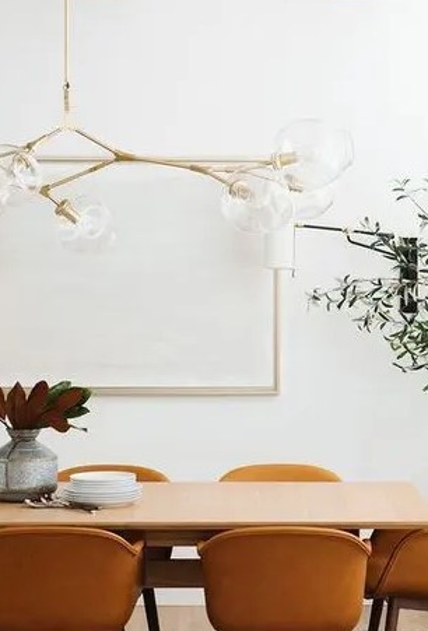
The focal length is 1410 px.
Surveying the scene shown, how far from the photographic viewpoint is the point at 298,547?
13.0 feet

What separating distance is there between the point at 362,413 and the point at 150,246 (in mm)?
1203

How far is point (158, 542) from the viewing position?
14.3ft

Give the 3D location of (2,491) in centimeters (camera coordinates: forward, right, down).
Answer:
(462, -68, 57)

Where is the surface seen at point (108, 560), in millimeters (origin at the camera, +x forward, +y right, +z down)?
(4010, -295, 685)

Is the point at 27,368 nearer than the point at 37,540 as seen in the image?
No

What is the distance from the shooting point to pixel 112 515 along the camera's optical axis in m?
4.34

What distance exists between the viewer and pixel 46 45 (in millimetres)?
6310

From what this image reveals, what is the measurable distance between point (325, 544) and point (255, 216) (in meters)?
0.94

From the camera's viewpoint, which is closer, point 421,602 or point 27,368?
point 421,602

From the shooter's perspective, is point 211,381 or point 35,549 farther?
point 211,381

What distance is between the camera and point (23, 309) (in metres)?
6.31

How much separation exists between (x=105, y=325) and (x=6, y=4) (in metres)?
1.50

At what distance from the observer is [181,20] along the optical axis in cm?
629

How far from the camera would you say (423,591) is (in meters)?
4.39

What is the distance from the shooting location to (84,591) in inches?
159

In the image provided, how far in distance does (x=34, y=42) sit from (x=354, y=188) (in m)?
1.57

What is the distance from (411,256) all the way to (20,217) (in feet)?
5.71

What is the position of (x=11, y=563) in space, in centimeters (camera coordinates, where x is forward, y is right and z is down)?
(402, -56, 69)

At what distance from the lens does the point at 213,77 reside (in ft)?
20.7

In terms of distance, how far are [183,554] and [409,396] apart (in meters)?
1.24
